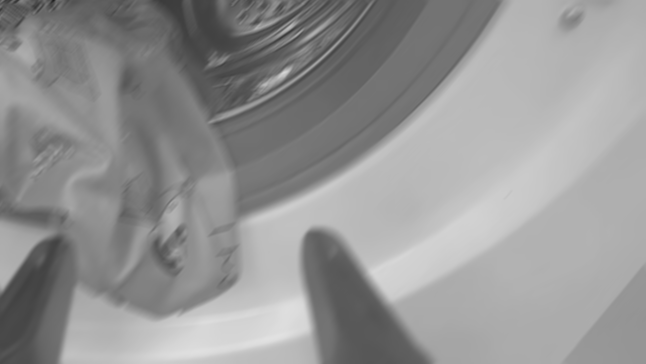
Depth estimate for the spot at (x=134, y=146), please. ~24 cm
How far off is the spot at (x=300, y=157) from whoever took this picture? ~26 cm
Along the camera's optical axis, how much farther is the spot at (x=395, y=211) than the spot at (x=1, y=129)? ~11 cm
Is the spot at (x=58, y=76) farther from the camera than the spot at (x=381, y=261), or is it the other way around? The spot at (x=381, y=261)
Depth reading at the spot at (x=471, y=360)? ~34 cm
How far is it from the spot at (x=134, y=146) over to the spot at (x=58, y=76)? ~5 cm
